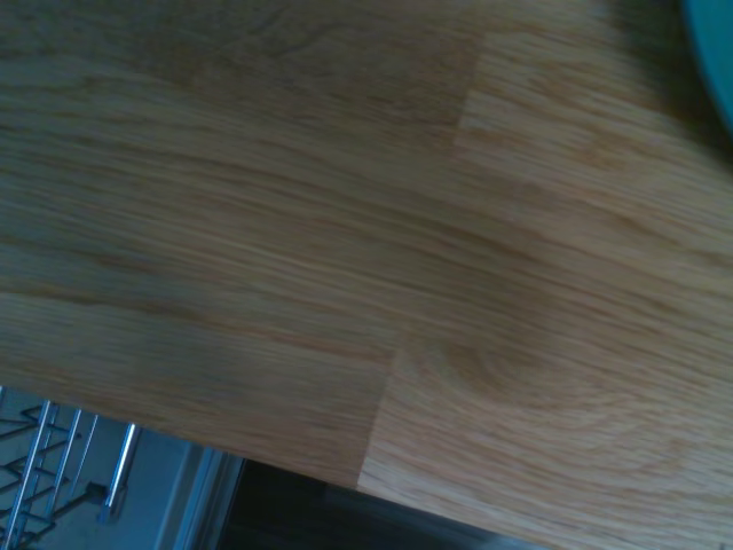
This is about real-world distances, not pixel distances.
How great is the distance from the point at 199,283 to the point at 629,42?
0.15 meters

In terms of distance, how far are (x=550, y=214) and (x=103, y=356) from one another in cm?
14.7

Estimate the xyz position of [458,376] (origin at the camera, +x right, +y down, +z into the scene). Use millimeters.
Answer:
(26, 31, 217)

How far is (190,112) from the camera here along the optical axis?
0.710ft

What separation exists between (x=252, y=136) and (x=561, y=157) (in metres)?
0.10

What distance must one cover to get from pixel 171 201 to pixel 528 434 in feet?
0.44

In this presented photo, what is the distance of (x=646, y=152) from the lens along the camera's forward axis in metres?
0.22

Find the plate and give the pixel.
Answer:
[717,47]

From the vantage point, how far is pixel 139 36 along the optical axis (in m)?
0.22

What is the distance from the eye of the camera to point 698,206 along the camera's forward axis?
217 mm

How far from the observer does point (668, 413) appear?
0.22 metres

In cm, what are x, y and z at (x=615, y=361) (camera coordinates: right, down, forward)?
(7.5, 2.6, 21.7)

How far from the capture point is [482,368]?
0.22 metres

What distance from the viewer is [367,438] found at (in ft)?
0.71

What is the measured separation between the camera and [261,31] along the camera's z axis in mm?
217
